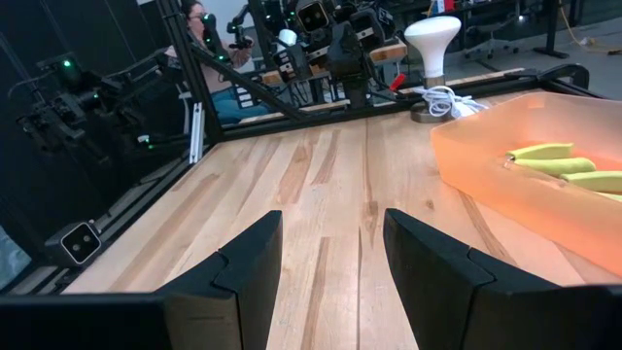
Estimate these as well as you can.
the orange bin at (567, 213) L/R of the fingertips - Right.
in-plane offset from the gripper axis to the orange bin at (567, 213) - Right by 20 cm and down by 7 cm.
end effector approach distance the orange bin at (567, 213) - 13 cm.
